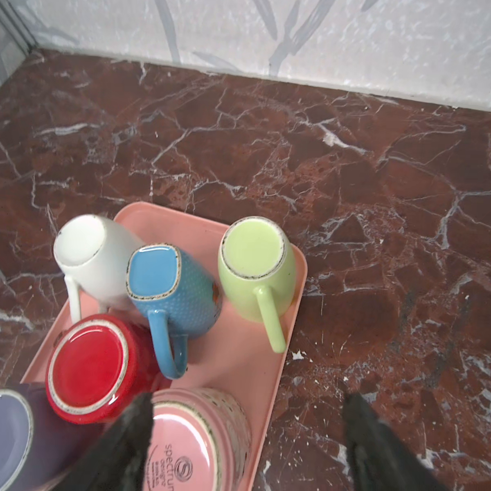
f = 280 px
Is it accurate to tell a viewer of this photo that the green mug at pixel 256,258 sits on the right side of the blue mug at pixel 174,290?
yes
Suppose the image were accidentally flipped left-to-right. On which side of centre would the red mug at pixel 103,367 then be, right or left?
right
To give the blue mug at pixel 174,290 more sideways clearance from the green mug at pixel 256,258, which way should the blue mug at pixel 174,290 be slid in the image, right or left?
left
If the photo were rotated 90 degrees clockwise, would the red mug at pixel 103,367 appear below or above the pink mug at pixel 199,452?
above
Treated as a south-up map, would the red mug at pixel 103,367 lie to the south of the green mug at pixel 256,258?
no
